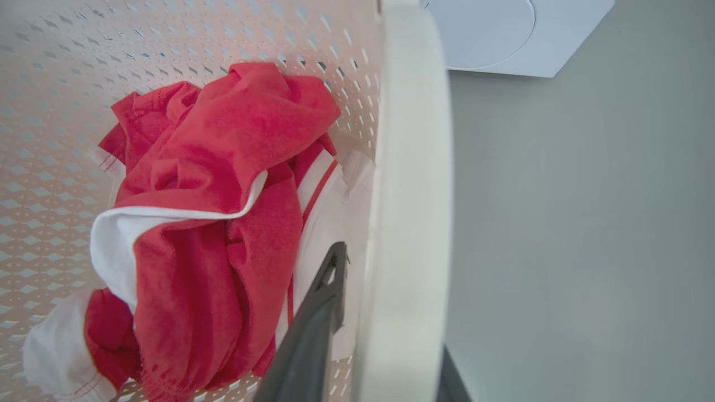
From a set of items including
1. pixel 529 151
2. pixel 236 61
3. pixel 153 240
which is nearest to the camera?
pixel 153 240

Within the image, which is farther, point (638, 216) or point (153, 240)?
point (638, 216)

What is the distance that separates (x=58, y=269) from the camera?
186 millimetres

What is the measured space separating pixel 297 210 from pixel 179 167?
5.0 cm

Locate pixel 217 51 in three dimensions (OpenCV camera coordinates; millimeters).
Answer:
(-71, -76, 140)

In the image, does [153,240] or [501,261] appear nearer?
[153,240]

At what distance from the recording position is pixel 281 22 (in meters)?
0.12

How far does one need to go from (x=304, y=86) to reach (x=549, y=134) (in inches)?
6.23

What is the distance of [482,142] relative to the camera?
0.603 feet

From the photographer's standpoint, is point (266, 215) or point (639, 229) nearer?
point (266, 215)

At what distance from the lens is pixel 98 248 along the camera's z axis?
0.10m

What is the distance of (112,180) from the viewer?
204mm

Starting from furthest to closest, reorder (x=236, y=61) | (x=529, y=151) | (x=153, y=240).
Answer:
(x=529, y=151), (x=236, y=61), (x=153, y=240)

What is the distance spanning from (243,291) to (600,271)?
0.659ft

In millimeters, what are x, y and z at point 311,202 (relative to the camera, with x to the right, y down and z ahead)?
(-22, 2, 138)

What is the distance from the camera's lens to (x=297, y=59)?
0.13 metres

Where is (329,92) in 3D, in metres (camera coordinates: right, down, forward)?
(-0.013, -0.051, 0.132)

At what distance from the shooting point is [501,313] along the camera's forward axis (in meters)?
0.17

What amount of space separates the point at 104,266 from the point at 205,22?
4.51 inches

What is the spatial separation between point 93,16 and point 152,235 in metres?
0.12

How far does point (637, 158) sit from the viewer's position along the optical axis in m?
0.17

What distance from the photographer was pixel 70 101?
6.50 inches

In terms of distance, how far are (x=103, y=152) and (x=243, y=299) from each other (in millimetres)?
168
